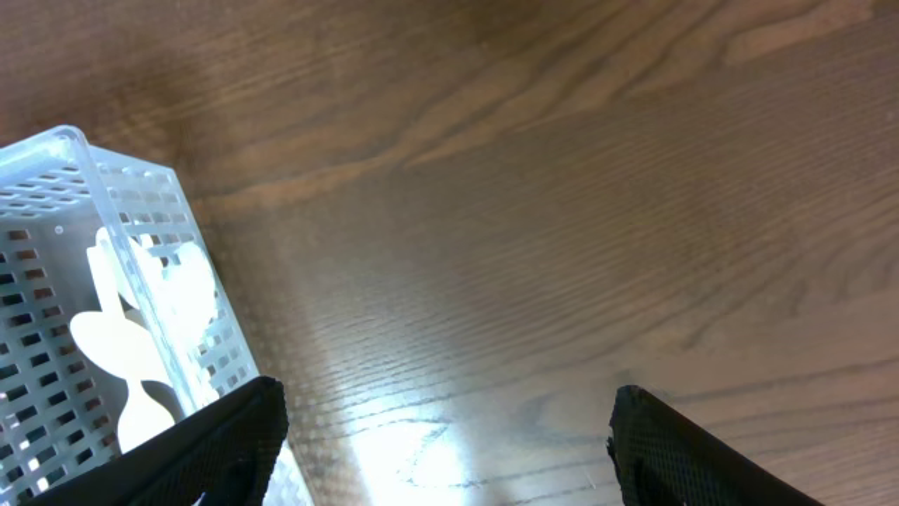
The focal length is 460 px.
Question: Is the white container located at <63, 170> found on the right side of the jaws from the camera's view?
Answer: no

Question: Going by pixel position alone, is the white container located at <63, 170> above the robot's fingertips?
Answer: yes

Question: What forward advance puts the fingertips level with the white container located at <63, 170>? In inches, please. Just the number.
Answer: 6.6

